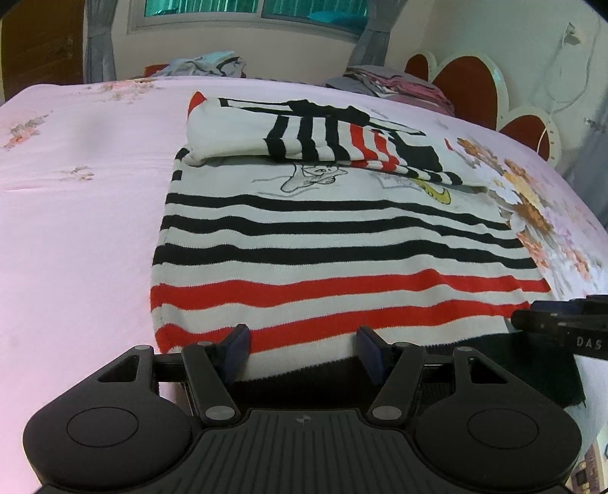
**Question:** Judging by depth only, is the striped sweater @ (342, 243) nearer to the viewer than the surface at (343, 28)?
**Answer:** Yes.

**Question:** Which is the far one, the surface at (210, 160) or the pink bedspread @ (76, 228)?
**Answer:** surface at (210, 160)

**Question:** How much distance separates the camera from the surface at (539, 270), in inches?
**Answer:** 11.3

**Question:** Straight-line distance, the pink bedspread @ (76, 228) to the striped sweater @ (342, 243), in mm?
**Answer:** 227

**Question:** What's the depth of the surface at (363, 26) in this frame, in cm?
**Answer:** 147.5

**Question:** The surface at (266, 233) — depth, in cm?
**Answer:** 22.0

